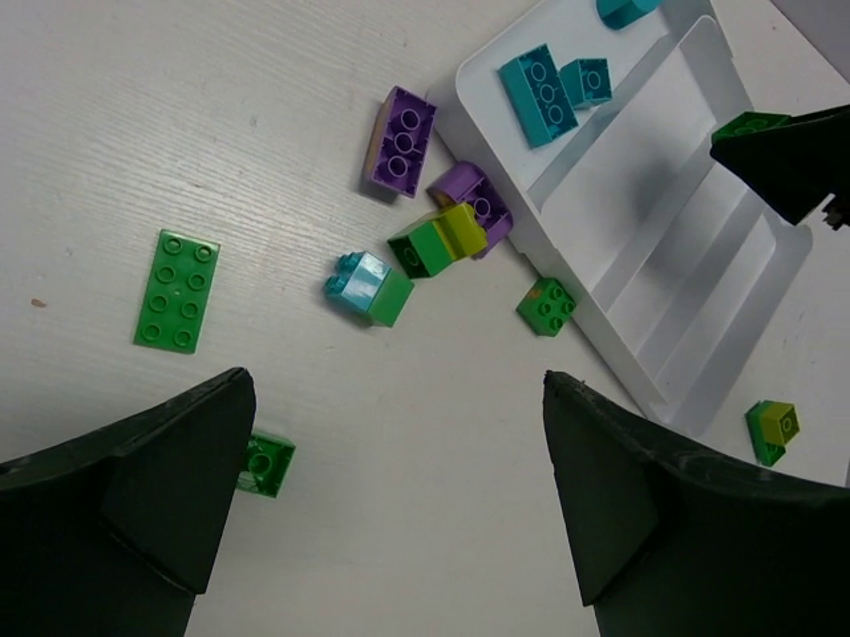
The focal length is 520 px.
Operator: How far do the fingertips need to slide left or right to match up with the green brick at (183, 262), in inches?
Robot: 4.8 in to the left
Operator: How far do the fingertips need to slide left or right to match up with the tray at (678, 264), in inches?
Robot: 9.7 in to the right
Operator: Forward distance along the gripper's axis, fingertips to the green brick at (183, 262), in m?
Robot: 0.123 m
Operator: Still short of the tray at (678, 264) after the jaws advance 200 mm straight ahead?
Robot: Yes
